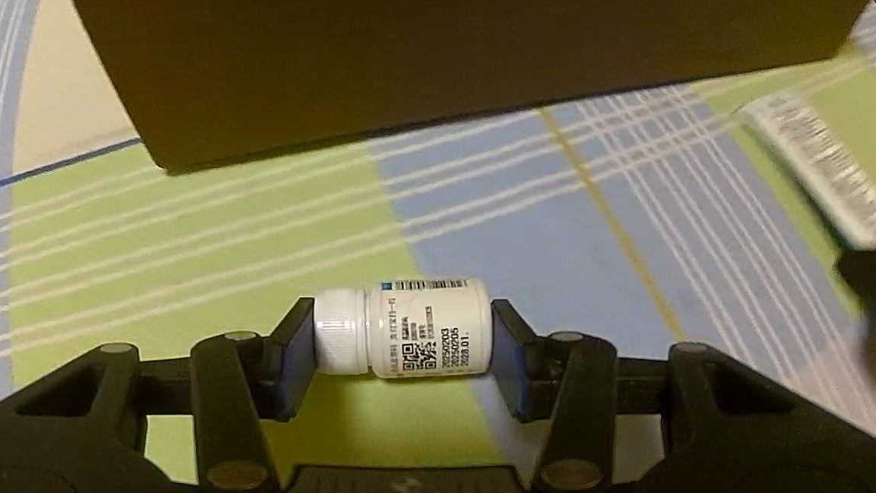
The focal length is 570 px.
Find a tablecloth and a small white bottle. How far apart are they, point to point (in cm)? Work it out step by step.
Tablecloth: at (116, 223), depth ≈ 18.9 cm
Small white bottle: at (403, 328), depth ≈ 13.9 cm
Difference across the image ≈ 10.7 cm
Depth difference = 18.9 - 13.9 = 5.0 cm
Distance = sqrt(difference across the image^2 + depth difference^2) = sqrt(10.7^2 + 5.0^2) = 11.8 cm
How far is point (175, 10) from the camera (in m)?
0.142
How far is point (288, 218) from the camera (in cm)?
19.3
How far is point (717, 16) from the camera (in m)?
0.198
